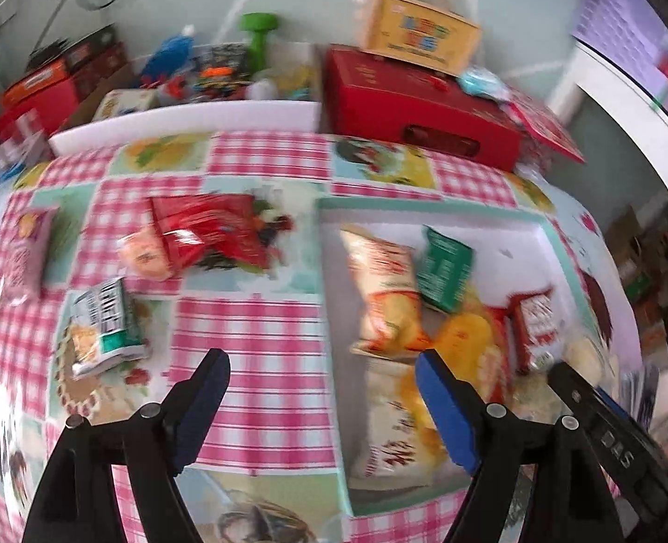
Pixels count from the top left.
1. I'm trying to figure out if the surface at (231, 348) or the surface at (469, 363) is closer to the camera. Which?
the surface at (469, 363)
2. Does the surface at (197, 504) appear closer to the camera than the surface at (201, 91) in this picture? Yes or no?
yes
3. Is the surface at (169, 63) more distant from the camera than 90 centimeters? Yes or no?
no
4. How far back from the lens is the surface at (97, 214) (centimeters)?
about 20.9 centimeters
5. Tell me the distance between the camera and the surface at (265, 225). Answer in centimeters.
about 24.1 centimeters
